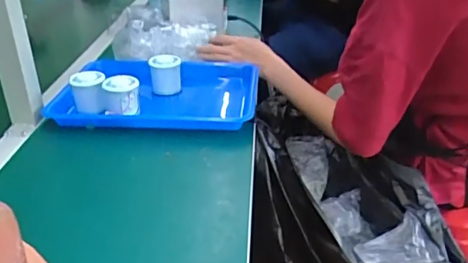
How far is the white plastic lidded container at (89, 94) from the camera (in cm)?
81.0
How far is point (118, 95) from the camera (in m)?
0.768
